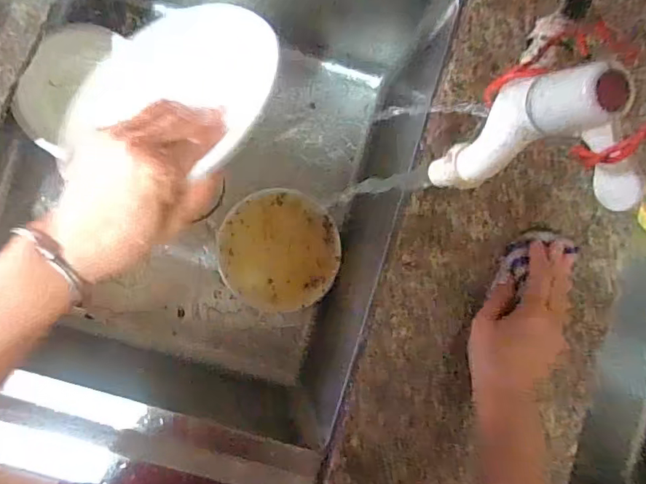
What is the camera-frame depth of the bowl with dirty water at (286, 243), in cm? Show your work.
Edges: (278, 188), (278, 314)
Real span across the view ≈ 17.9 cm
Apparent span = 314 - 188 = 126 px
Focal length ≈ 500 px
Distance from the camera = focal length × real span / apparent span = 500 × 17.9 / 126 = 71.0 cm
